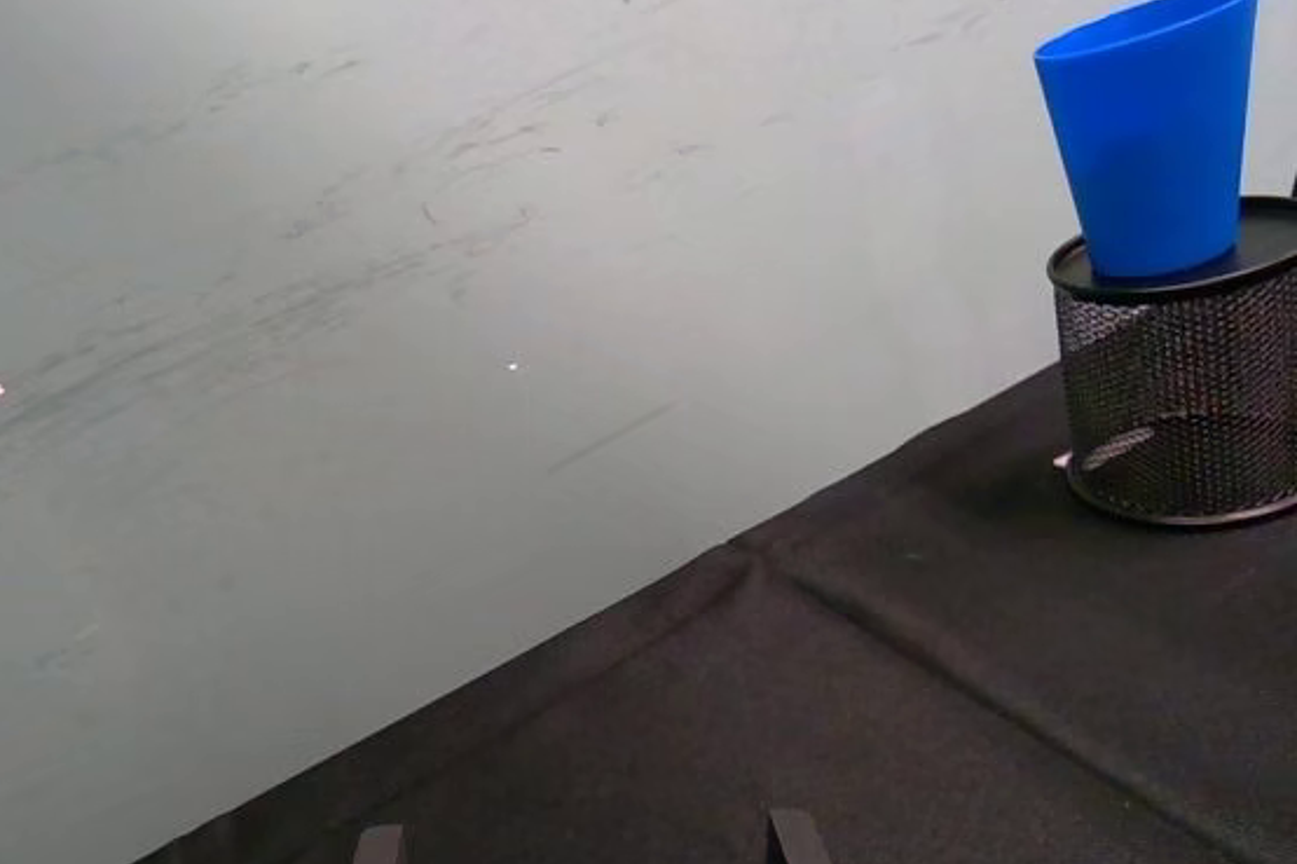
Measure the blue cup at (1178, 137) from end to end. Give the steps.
Actual span ≈ 9.2 cm
Endpoints: (1141, 5), (1212, 258)
Span in pixels = √((1212 − 1141)² + (258 − 5)²) = 263 px
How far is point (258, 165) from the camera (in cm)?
60.7
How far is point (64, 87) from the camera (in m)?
0.558
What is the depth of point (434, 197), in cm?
65.2
